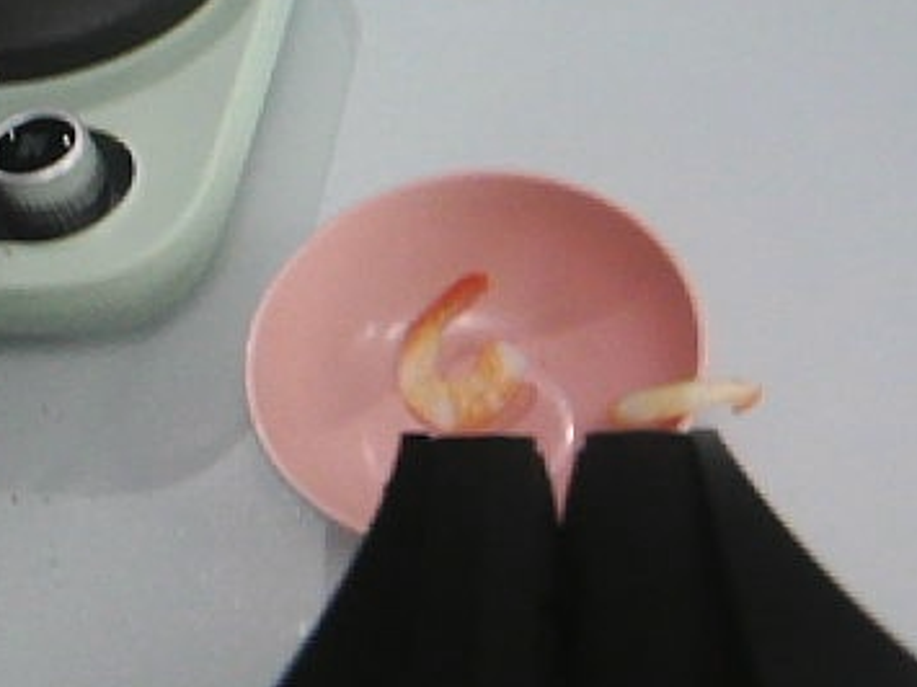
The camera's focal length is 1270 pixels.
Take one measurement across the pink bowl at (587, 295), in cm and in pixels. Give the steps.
Real size: about 13.4 cm
Opposite edges: (247, 379), (695, 304)
Apparent size = sqrt((695 - 247)^2 + (379 - 304)^2) = 454 px
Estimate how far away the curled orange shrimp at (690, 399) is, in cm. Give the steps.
Real size: about 4.4 cm
Opposite edges: (609, 411), (760, 389)
Apparent size = sqrt((760 - 609)^2 + (411 - 389)^2) = 153 px
Distance from the camera = focal length * real size / apparent size = 1270 * 4.4 / 153 = 36.5 cm
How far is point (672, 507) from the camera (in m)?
0.101
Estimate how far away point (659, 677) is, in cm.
8.4
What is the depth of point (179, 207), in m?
0.410
